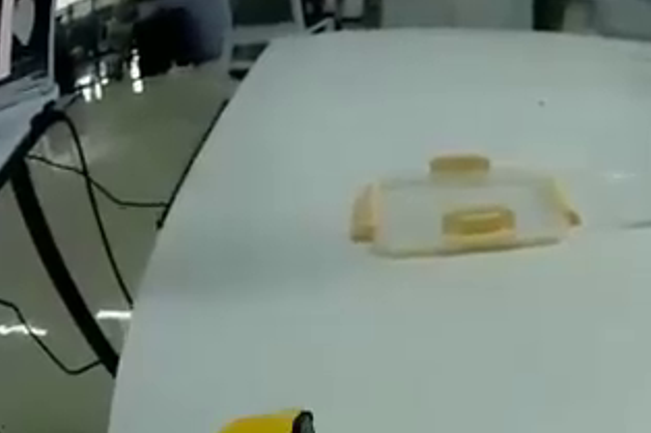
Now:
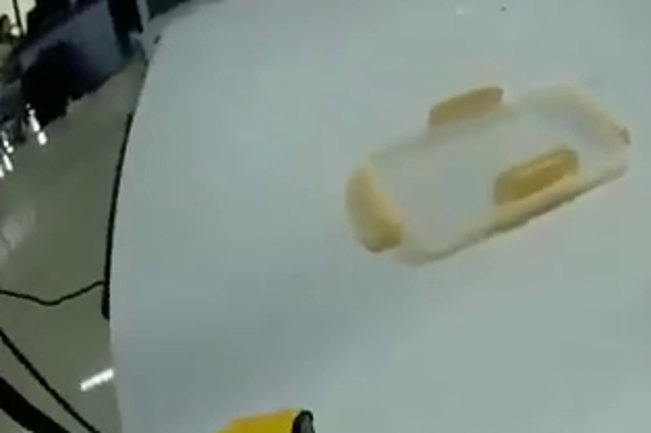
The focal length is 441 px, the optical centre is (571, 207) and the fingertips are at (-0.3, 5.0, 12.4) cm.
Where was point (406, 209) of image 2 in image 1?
[384, 219]
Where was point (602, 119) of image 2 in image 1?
[558, 200]
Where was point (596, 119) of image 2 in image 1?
[554, 199]
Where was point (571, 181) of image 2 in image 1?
[507, 234]
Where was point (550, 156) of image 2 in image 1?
[490, 210]
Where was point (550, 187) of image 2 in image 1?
[489, 234]
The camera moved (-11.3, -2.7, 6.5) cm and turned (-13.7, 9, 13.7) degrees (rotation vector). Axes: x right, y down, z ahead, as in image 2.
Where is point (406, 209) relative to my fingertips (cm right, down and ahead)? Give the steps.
Match in image 1: (384, 219)
Lens distortion: small
Without the rotation = (384, 219) rotated by (13.7, -9, -13.7) degrees = (290, 167)
Disparity in x = 290 − 406 = -116 px
Pixels from centre = 290 − 571 = -281 px
Depth = (focal length × move right − pixels from centre × move ahead) ÷ disparity = (441 × (-11.3) − (-281) × 6.5) ÷ (-116) = (-4983.3 − (-1826.5)) ÷ (-116) = -3156.8 ÷ (-116) = 27.2 cm
Right of the camera ≈ -10.7 cm
Down from the camera ≈ 0.2 cm
From the fingertips = (right, down, depth) − fingertips = (-10.7, 0.2, 27.2) − (-0.3, 5.0, 12.4) = (-10.4, -4.8, 14.8) cm
Between the fingers? no
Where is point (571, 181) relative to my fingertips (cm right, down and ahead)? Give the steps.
Match in image 1: (507, 234)
Lens distortion: small
Without the rotation = (507, 234) rotated by (13.7, -9, -13.7) degrees = (429, 151)
Disparity in x = 429 − 571 = -142 px
Pixels from centre = 429 − 571 = -142 px
Depth = (focal length × move right − pixels from centre × move ahead) ÷ disparity = (441 × (-11.3) − (-142) × 6.5) ÷ (-142) = (-4983.3 − (-923)) ÷ (-142) = -4060.3 ÷ (-142) = 28.6 cm
Right of the camera = (x − centre x) × depth ÷ focal length = (571 − 571) × 28.6 ÷ 441 = 0.0 cm
Down from the camera = (y − centre y) × depth ÷ focal length = (181 − 207) × 28.6 ÷ 441 = -1.7 cm
From the fingertips = (right, down, depth) − fingertips = (0.0, -1.7, 28.6) − (-0.3, 5.0, 12.4) = (0.3, -6.7, 16.2) cm
Between the fingers? no
